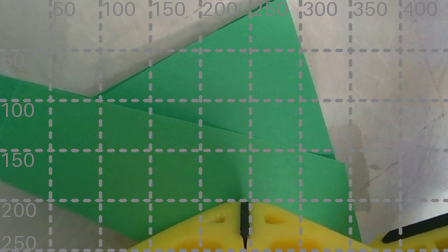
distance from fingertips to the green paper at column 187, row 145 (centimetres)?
2.9cm
